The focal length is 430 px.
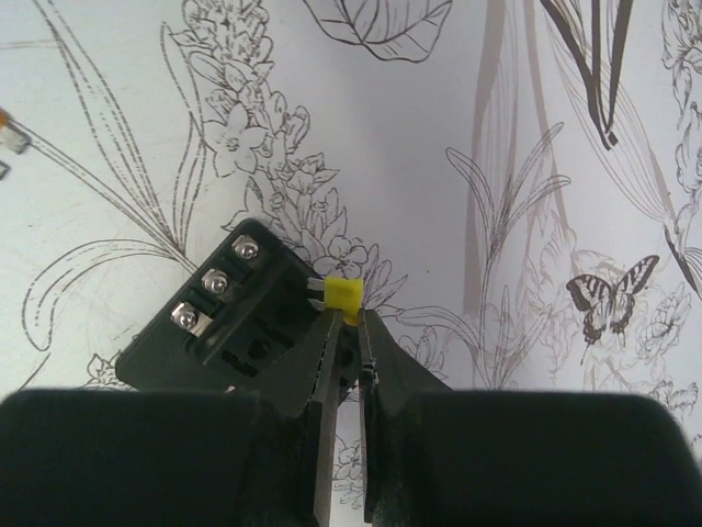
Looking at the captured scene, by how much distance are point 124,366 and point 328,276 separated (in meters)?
0.08

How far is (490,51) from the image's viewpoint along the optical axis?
0.18m

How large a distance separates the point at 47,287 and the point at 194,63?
82 mm

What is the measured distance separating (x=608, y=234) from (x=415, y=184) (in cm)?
14.6

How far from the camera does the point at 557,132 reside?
21.2 centimetres

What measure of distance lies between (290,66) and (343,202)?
52 millimetres

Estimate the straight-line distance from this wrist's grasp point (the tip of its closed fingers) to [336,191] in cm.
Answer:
5.0

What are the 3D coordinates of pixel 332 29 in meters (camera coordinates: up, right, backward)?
(0.082, -0.008, -0.149)

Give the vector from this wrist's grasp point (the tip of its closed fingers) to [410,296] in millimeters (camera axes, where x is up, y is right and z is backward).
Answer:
(4, 31, -48)

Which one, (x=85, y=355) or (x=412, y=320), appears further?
(x=412, y=320)

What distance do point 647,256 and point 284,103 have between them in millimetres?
259

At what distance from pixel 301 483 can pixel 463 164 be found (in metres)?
0.16

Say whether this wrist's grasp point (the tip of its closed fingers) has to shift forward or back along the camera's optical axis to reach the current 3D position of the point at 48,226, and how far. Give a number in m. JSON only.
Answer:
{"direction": "back", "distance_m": 0.022}

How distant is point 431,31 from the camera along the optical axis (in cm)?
16.6

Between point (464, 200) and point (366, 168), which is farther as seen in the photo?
point (464, 200)

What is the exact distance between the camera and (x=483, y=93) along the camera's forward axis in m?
0.18

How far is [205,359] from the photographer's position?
5.50 inches

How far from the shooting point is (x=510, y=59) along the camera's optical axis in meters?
0.19

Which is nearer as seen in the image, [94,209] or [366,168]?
[94,209]

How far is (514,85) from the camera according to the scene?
0.19 metres

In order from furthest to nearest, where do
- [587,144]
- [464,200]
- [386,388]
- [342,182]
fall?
[587,144] → [464,200] → [342,182] → [386,388]

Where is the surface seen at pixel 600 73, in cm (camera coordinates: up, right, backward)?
(9.7, 12.4, -21.5)

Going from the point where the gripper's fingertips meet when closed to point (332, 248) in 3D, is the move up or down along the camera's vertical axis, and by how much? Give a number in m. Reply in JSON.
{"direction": "up", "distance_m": 0.025}

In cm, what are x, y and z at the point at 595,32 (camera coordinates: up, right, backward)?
(11.3, 11.6, -20.6)

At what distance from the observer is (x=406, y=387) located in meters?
0.08

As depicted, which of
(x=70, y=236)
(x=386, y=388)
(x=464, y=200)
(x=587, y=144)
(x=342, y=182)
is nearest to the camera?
(x=386, y=388)

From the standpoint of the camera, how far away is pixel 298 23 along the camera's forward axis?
143mm
